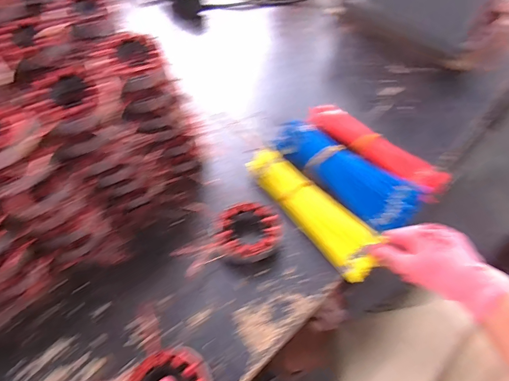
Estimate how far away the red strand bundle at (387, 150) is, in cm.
59.3
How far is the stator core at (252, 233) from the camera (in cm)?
49.1
